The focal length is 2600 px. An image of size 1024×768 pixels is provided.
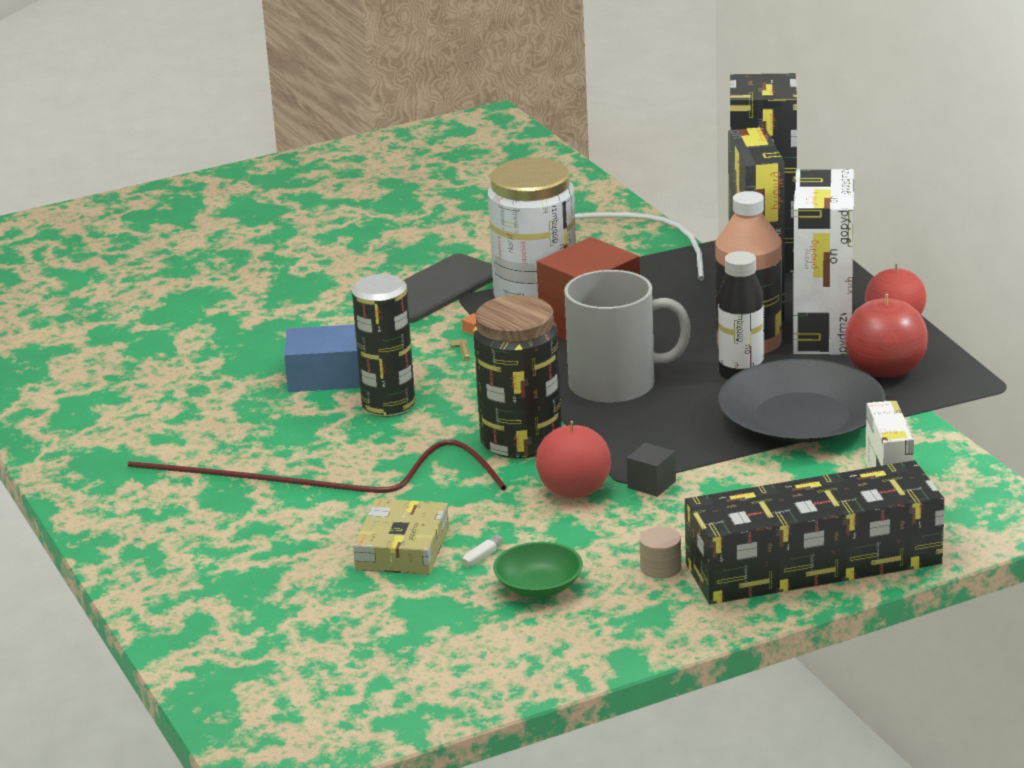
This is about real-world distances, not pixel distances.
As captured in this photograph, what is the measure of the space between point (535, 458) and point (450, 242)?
0.499 m

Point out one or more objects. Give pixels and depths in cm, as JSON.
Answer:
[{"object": "box", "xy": [813, 531], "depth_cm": 221.5}, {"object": "jar", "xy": [516, 374], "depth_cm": 241.3}]

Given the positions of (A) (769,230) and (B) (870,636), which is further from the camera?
(B) (870,636)

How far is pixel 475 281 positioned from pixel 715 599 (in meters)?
0.670

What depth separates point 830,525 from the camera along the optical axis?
87.26 inches

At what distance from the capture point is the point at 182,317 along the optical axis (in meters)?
2.763

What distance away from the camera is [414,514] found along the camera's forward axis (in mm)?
2330

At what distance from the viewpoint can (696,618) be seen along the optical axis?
86.92 inches

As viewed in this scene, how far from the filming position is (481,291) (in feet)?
9.120

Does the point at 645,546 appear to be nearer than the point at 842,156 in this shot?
Yes

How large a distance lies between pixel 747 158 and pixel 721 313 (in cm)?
17.2

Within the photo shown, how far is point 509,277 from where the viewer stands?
2715 mm

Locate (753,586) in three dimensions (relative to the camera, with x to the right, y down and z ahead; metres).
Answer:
(0.207, 0.173, 2.227)

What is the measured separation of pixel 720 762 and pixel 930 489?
48.63 inches

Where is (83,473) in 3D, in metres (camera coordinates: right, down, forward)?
(-0.408, 0.085, 2.478)

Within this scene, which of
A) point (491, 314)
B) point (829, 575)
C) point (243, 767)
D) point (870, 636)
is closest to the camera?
point (243, 767)

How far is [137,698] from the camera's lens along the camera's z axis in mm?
3603

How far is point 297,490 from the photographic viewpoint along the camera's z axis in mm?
2430
